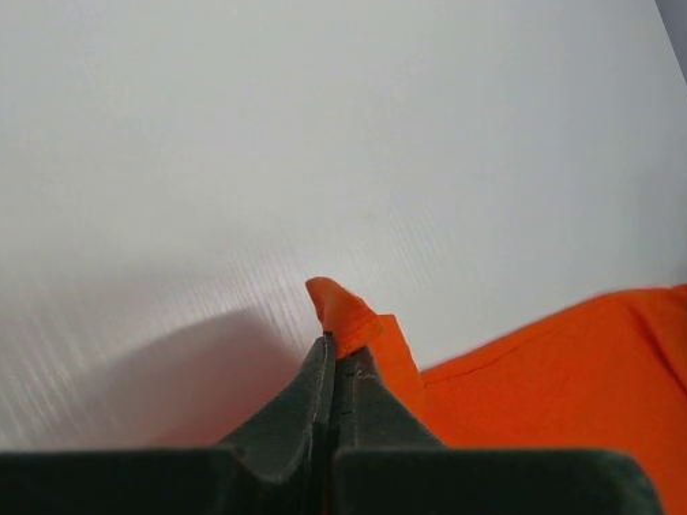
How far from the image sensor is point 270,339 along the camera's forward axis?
0.881 ft

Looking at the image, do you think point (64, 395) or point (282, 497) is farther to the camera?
point (64, 395)

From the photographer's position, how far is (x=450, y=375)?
1.043ft

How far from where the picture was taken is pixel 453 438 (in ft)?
1.002

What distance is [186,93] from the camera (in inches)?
10.94

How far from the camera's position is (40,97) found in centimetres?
24.1

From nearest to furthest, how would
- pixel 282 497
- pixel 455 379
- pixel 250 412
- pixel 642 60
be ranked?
pixel 282 497 < pixel 250 412 < pixel 455 379 < pixel 642 60

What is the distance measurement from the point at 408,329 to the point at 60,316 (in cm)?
18.1

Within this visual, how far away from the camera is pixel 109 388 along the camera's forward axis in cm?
22.5

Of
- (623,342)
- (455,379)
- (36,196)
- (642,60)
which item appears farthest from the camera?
(642,60)

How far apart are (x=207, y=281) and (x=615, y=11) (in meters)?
0.537

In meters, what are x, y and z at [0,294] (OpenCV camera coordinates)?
(-0.134, 0.015, 0.214)

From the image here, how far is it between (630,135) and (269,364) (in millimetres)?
444

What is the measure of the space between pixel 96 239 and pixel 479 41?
0.323m

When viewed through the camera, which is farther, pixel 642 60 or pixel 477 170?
pixel 642 60

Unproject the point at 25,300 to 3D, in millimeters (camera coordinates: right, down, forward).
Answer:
(-127, 18, 218)

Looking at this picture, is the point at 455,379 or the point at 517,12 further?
the point at 517,12

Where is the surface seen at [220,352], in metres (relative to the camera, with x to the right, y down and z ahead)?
(-0.058, 0.045, 0.254)

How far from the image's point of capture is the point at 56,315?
0.222 metres

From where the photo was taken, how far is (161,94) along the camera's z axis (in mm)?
271

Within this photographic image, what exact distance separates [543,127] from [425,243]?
18.0 cm

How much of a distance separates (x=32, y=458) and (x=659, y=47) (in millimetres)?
730

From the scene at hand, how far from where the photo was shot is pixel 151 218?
0.253 meters
